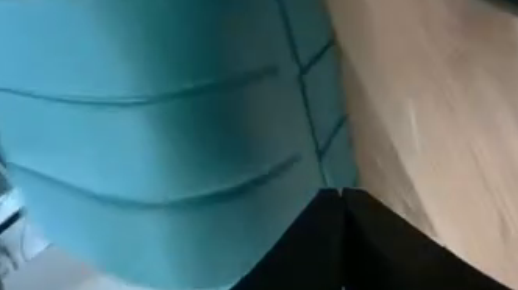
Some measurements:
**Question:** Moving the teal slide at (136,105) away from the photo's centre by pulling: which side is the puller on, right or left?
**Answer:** left

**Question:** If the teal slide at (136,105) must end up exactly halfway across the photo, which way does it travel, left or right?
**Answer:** right

